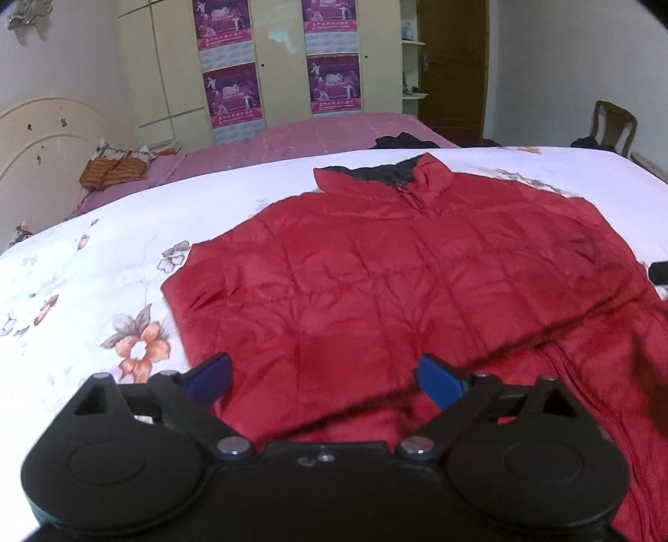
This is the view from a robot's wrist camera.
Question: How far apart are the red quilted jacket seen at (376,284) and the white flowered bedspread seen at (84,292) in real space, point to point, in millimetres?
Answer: roughly 308 mm

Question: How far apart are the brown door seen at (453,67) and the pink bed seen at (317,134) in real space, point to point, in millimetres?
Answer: roughly 1928 mm

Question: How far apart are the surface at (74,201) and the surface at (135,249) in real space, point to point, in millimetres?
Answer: roughly 1246 mm

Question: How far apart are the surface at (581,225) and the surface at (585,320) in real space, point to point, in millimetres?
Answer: roughly 187 mm

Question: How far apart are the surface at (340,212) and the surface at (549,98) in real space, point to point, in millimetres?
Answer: roughly 2837 mm

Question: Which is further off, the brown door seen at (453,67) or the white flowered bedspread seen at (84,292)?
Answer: the brown door

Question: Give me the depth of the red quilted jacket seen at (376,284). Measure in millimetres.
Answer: roughly 235 mm

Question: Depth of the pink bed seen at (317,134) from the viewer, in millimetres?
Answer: roughly 1456 mm

